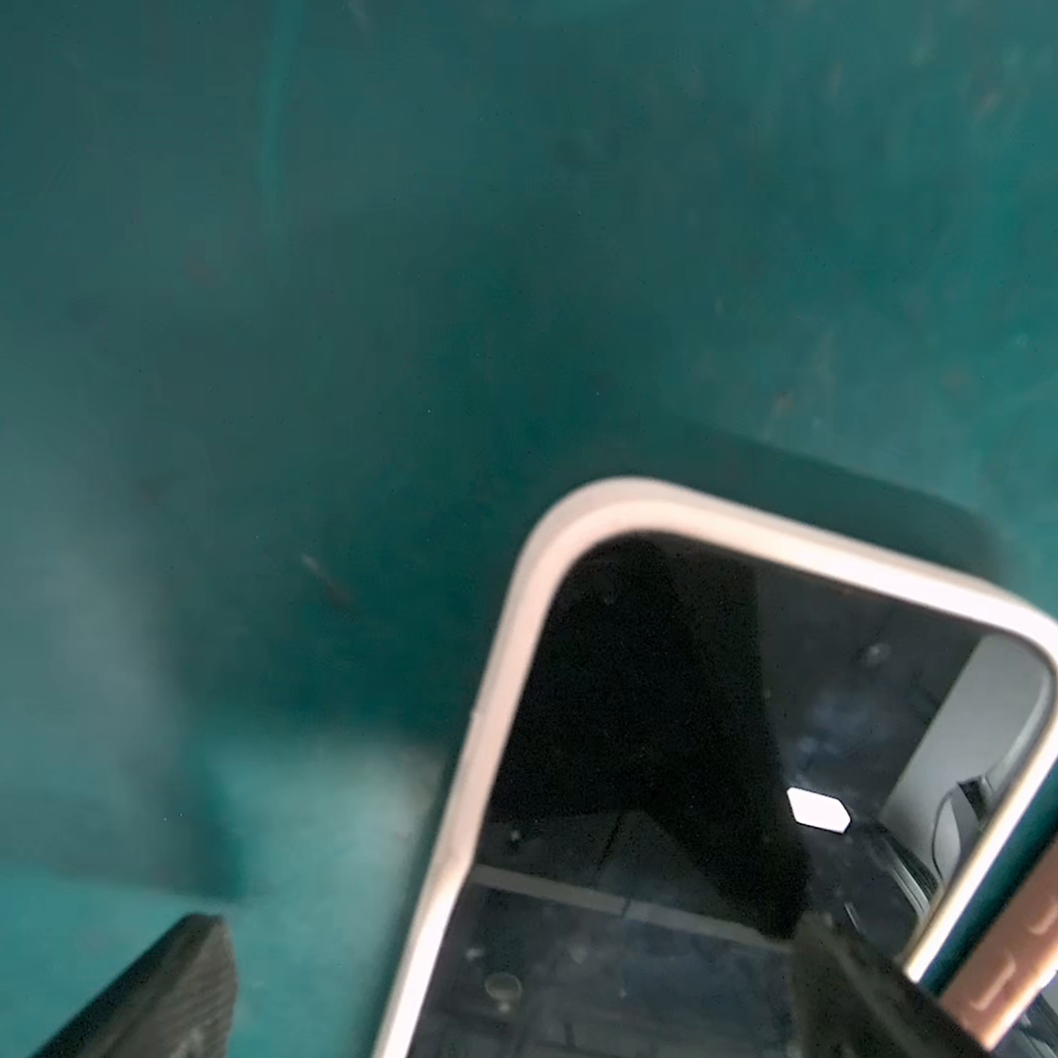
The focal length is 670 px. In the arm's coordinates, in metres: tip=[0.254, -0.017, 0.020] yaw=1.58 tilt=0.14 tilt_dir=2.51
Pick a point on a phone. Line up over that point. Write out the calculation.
Phone: at (774, 717)
Spot straight below the gripper: (510, 905)
Offset right in the picture: about 0.038 m
Offset up in the picture: about 0.030 m
Picture right, in the arm's axes = (cos(yaw), sin(yaw)) = (cos(1.58), sin(1.58)) = (-0.009, 1.000)
Picture up, in the arm's axes = (-sin(yaw), cos(yaw)) = (-1.000, -0.009)
Move = offset right * picture right + offset up * picture up = 0.038 * (-0.009, 1.000) + 0.030 * (-1.000, -0.009) = (-0.030, 0.038) m
Goal = tip + move = (0.254, -0.017) + (-0.030, 0.038) = (0.224, 0.021) m
Length of the move = sqrt((-0.030)^2 + 0.038^2) = 0.048 m
Lined up before the move (within 0.02 m)? 0.048 >= 0.02, so no
